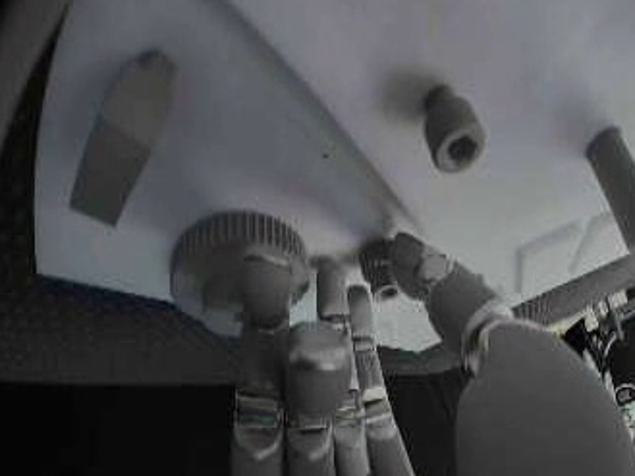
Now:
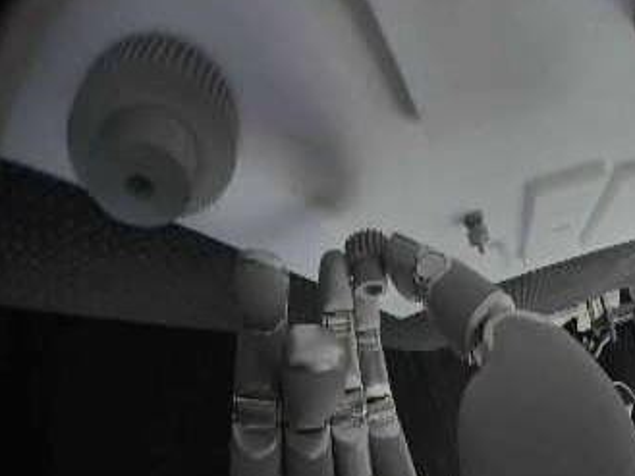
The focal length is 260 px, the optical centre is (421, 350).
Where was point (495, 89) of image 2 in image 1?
[487, 220]
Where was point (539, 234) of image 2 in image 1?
[532, 277]
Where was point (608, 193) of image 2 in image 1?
[587, 239]
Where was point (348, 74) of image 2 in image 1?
[386, 222]
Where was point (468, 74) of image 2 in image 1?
[468, 219]
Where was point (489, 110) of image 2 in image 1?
[483, 230]
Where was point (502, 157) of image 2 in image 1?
[496, 240]
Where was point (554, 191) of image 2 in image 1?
[539, 252]
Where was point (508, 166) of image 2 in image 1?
[501, 244]
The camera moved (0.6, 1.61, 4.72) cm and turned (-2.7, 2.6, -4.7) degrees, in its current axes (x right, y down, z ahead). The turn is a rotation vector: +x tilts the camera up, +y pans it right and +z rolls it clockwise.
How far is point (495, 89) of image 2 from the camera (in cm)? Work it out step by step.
Match in image 1: (487, 220)
Lens distortion: too large to triangulate
Depth: about 6.7 cm
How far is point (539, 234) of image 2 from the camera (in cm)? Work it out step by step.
Match in image 1: (532, 277)
Lens distortion: too large to triangulate
Depth: about 18.5 cm
